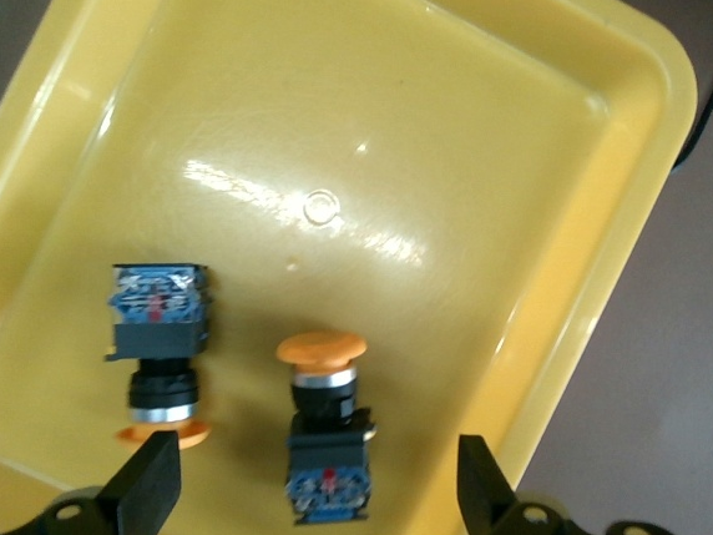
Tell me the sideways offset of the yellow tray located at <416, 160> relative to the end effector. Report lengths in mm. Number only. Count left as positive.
-41
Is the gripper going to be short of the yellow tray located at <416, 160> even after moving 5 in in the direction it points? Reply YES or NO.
NO
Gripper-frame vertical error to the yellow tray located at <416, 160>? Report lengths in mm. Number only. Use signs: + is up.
104
